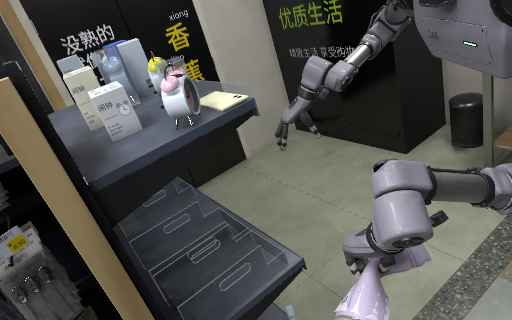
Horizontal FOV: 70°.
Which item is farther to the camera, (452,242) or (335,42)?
(335,42)

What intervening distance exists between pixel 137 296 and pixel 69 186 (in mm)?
251

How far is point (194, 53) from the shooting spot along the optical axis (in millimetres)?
3256

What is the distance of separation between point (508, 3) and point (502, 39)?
62 millimetres

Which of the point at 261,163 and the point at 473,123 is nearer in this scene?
the point at 473,123

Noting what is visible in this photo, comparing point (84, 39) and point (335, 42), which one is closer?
point (84, 39)

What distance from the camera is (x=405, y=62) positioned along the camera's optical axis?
2758 mm

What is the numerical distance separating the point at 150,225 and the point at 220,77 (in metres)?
2.313

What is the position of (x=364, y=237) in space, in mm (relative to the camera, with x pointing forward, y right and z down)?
(631, 187, 134)

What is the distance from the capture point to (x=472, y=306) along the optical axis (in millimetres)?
1720

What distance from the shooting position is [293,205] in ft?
9.379

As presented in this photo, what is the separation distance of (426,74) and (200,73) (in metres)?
1.921

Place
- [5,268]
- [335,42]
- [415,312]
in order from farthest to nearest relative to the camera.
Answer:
[335,42] > [415,312] > [5,268]

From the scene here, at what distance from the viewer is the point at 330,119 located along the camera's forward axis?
3.585m

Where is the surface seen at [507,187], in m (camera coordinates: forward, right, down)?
(0.592, 0.407, 0.045)

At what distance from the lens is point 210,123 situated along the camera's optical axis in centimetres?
74.4

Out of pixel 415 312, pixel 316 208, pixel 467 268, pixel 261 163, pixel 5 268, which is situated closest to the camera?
pixel 5 268

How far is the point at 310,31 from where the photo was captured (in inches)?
126.93

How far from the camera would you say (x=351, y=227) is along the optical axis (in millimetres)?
2443

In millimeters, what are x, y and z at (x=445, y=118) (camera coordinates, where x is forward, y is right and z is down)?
(3252, 1687, -369)

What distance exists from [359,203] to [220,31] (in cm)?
198.0

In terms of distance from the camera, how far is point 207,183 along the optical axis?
3.612 m

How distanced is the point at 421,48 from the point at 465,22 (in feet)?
8.153
